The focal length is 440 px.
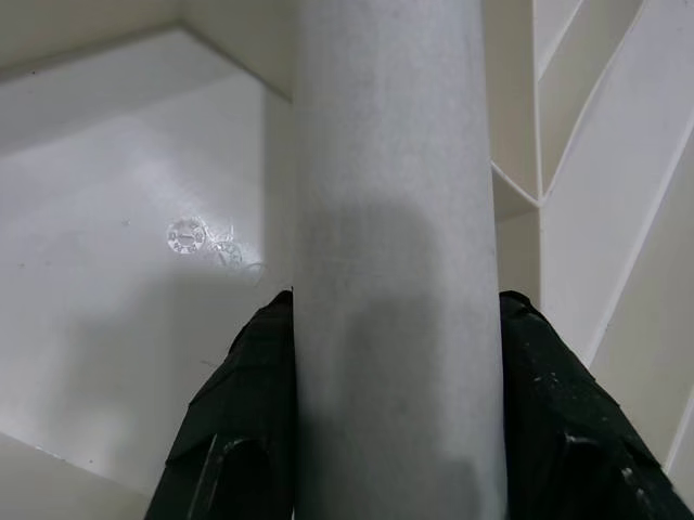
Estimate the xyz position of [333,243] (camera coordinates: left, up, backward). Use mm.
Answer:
(2, 2, -68)

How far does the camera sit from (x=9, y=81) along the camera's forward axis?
12.0 cm

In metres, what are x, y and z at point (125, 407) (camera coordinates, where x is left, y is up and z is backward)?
(0.060, -0.041, -0.117)

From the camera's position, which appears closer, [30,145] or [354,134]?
[354,134]

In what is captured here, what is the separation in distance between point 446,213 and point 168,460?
54mm

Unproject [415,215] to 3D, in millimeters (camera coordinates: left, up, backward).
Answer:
(-11, 6, -66)

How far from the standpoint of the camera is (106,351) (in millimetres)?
117

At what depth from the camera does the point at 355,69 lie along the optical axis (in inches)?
2.72

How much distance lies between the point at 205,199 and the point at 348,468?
0.096m

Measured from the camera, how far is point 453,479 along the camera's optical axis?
0.063 metres

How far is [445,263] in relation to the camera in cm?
6.7

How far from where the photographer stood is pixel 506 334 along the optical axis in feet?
0.245

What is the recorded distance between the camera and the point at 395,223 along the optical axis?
0.216 feet

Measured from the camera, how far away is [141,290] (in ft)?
0.406

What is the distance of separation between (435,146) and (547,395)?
1.59 inches

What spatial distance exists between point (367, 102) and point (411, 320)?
34mm

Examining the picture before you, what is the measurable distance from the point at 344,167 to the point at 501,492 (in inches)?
2.23

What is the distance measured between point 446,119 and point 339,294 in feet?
0.108

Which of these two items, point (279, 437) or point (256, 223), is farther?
point (256, 223)

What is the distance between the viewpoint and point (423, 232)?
6.6cm

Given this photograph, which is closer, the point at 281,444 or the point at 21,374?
the point at 281,444
